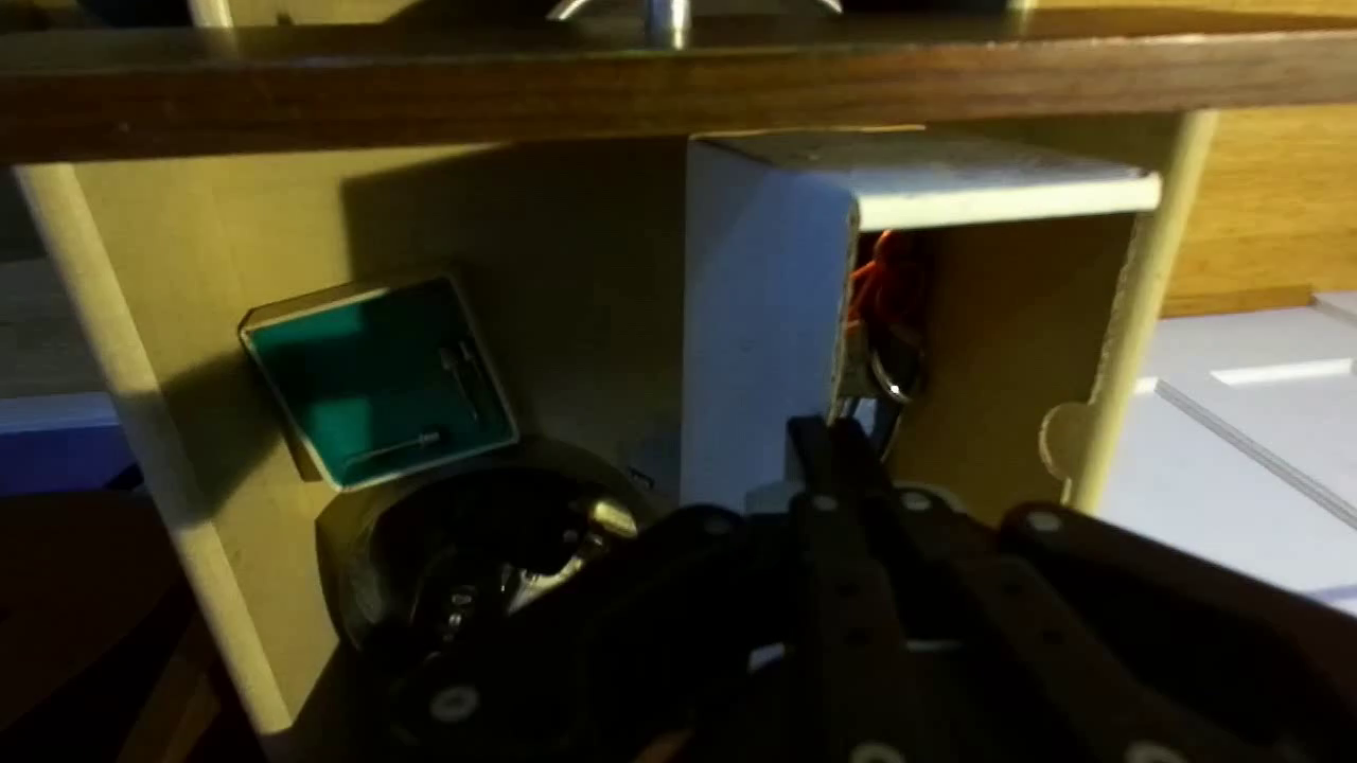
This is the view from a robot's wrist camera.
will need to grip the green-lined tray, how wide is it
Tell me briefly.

I'd put it at 73mm.

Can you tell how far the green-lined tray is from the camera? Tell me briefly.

The green-lined tray sits about 278mm away.

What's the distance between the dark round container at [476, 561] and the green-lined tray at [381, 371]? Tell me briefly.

Best guess: 88mm.

